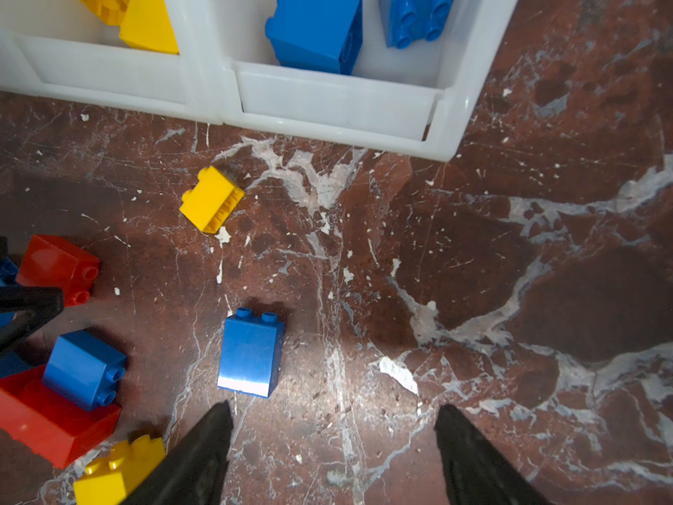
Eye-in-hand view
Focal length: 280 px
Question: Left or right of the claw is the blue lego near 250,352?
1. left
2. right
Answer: 1

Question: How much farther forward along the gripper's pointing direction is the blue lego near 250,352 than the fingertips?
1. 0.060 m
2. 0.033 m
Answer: 1

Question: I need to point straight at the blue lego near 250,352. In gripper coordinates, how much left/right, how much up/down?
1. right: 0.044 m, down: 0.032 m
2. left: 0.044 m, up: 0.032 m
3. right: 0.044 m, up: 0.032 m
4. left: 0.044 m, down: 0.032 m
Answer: 4

